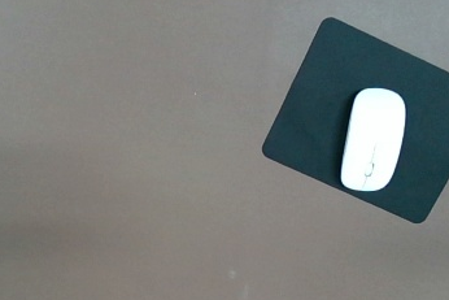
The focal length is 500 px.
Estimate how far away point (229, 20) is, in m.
0.532
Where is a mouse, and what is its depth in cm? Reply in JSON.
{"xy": [378, 109], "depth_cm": 52.5}
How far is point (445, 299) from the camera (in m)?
0.591
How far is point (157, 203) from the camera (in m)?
0.575
